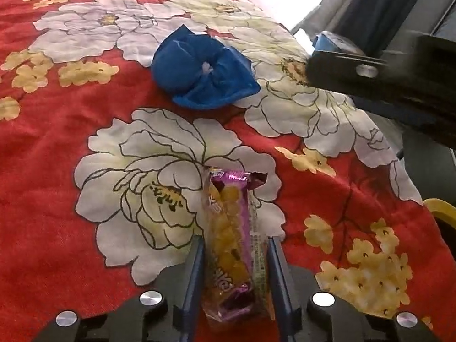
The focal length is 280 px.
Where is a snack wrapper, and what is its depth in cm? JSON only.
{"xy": [235, 294], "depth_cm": 10.3}
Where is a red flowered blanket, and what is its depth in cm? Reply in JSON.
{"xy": [36, 174], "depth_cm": 11.3}
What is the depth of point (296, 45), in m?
0.286
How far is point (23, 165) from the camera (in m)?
0.113
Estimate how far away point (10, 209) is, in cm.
9.8
